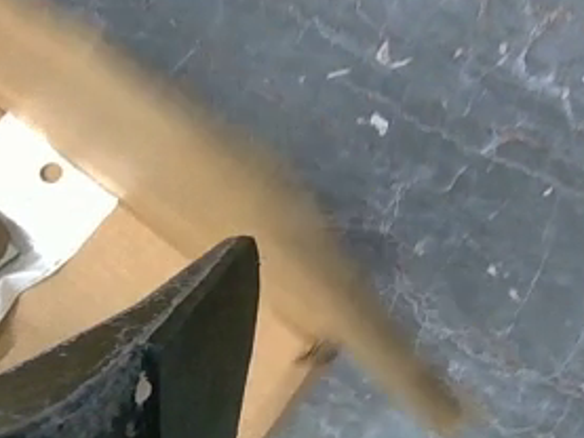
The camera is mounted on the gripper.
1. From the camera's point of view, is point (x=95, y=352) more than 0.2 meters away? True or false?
false
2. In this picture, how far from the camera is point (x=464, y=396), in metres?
0.271 meters
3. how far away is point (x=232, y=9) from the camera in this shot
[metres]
0.301 meters
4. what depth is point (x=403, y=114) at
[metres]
0.285 meters
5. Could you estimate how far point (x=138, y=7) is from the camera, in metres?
0.308 meters
